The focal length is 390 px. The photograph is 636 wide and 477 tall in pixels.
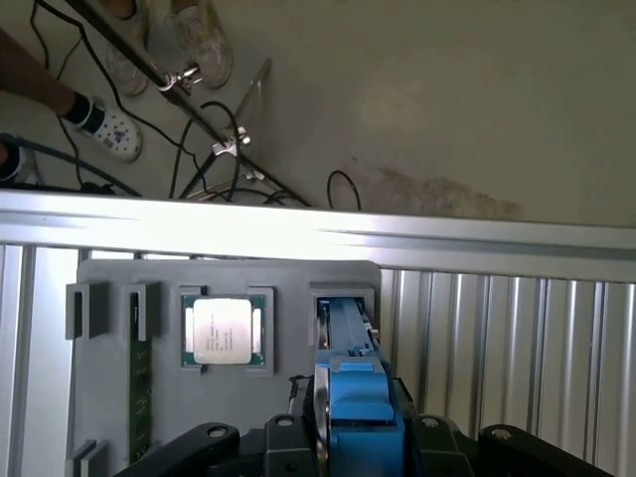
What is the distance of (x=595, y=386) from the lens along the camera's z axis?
270 millimetres

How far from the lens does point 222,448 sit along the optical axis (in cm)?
9.7

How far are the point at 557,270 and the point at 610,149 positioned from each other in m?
1.12

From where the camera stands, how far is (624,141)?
1112mm

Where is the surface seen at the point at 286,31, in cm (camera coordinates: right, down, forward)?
(-9.0, -62.4, 114.4)

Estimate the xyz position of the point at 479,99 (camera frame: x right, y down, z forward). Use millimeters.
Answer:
(472, -417, 1129)

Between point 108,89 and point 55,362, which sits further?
point 108,89

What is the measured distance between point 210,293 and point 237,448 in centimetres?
16.6

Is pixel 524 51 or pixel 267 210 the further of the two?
pixel 524 51

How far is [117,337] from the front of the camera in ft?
0.86

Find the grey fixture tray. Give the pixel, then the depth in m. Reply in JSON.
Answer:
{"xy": [104, 397], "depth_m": 0.261}

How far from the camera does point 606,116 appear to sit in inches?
43.98

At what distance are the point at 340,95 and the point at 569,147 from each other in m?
0.68

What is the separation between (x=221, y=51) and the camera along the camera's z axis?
1138 mm

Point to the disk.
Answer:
(350, 343)

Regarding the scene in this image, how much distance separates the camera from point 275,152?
3.699 ft

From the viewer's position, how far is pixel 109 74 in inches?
45.04

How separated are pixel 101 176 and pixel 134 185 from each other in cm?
9.2
